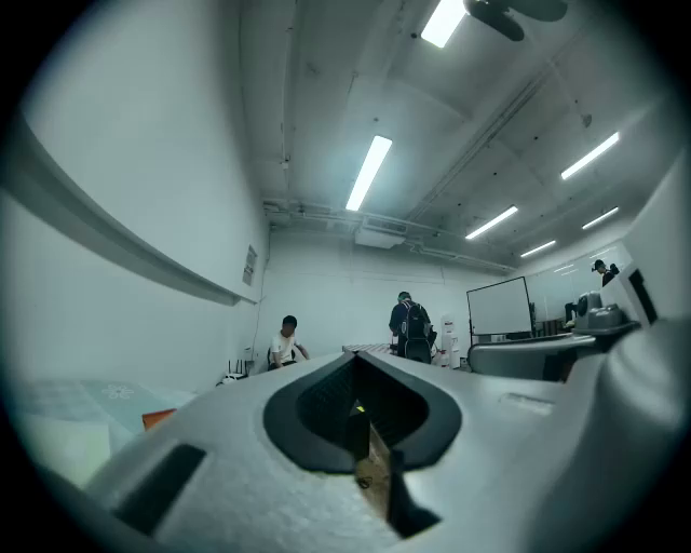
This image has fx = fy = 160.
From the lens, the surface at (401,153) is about 1.90 m away.
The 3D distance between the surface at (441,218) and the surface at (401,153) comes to 2.07 m.
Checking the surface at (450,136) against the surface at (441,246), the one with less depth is the surface at (450,136).
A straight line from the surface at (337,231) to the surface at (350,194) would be 1.51 m long.
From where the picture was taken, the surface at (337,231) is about 3.55 m away.
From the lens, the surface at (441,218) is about 3.36 m away.
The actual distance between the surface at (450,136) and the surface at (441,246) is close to 2.69 m.
